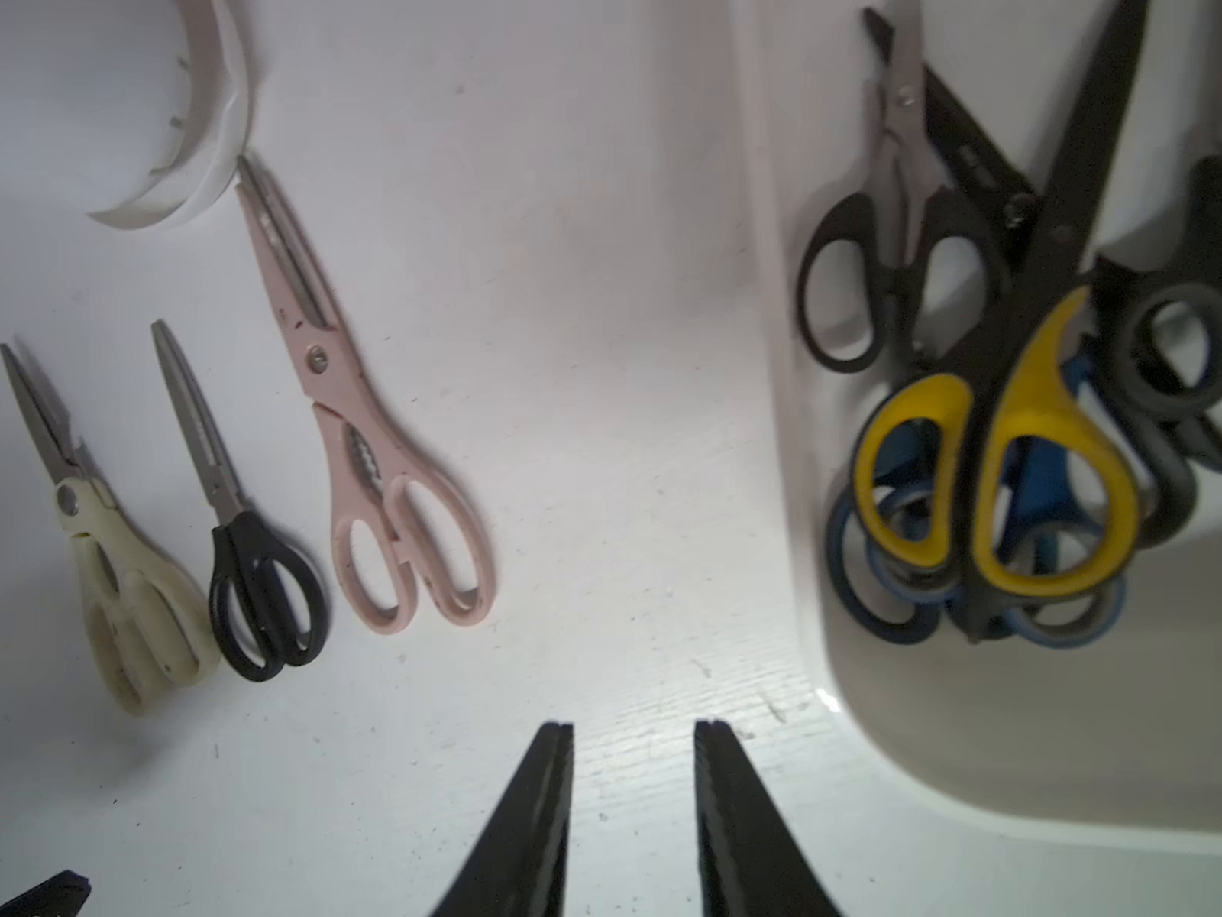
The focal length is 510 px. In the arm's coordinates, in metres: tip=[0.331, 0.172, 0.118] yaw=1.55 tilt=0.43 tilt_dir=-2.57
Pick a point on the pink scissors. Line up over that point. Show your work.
Pink scissors: at (374, 460)
Going straight down, the gripper lands at: (695, 566)
Error right in the picture ≈ -0.140 m
Error up in the picture ≈ 0.035 m
Picture right, in the arm's axes = (cos(yaw), sin(yaw)) = (cos(1.55), sin(1.55)) = (0.021, 1.000)
Picture up, in the arm's axes = (-sin(yaw), cos(yaw)) = (-1.000, 0.021)
Move = error right × picture right + error up × picture up = -0.140 × (0.021, 1.000) + 0.035 × (-1.000, 0.021) = (-0.038, -0.139) m
Target = tip + move = (0.331, 0.172) + (-0.038, -0.139) = (0.293, 0.033) m
Distance to move = √((-0.038)² + (-0.139)²) = 0.144 m
Lined up before moving (within 0.02 m)? 0.144 ≥ 0.02, so no
